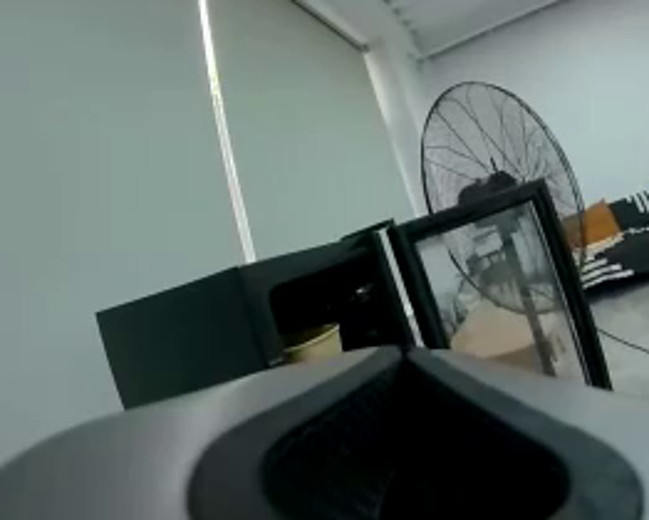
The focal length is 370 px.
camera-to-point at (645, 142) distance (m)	2.55
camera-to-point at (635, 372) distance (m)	1.49
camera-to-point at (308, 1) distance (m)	2.04
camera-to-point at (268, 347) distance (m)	0.42
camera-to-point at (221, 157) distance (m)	1.30
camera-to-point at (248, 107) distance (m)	1.48
